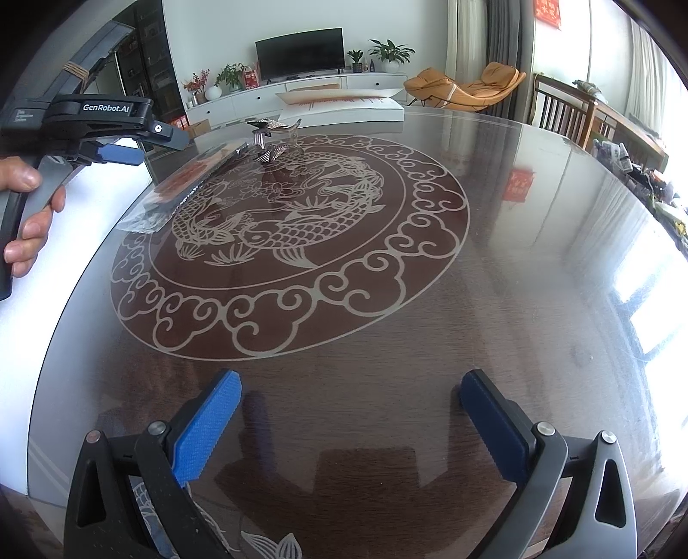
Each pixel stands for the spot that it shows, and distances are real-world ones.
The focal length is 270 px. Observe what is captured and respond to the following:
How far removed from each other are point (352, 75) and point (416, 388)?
9.355ft

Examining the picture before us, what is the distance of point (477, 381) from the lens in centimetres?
9.2

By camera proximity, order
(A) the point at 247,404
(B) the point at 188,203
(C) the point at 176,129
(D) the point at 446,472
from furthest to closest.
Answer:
1. (B) the point at 188,203
2. (C) the point at 176,129
3. (A) the point at 247,404
4. (D) the point at 446,472

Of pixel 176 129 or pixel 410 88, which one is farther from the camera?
pixel 410 88

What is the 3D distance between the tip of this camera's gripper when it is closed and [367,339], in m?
0.017

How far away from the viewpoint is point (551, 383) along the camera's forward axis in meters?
0.104

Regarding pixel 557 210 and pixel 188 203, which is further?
pixel 188 203

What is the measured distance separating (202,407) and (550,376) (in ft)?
0.526

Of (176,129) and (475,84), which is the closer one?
(176,129)

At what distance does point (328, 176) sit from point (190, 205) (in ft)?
0.495

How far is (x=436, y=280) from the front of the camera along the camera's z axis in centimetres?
15.0

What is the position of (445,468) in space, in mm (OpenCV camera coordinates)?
(41, 73, 89)

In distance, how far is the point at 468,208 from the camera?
0.195 meters

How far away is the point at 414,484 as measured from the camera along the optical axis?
0.086 m

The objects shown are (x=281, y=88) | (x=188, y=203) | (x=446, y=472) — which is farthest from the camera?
(x=281, y=88)

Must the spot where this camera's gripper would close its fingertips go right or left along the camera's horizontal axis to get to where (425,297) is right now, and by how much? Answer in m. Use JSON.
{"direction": "right", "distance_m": 0.042}

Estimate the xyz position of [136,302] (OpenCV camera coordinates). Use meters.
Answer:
(-0.163, 0.006, 0.157)

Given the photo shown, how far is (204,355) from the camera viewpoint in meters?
0.129

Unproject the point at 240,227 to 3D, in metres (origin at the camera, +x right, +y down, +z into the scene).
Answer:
(-0.087, -0.055, 0.197)

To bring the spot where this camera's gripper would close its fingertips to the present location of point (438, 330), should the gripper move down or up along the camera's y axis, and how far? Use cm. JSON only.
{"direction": "up", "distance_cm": 1.9}

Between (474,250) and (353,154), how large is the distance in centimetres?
18.3

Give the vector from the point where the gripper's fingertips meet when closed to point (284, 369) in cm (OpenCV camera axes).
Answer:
(-3.2, 0.0, -0.6)

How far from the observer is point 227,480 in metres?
0.088

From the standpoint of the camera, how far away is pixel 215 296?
15.5cm

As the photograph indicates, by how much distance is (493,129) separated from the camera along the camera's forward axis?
353 millimetres

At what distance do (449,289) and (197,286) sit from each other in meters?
0.163

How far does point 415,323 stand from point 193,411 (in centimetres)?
10.9
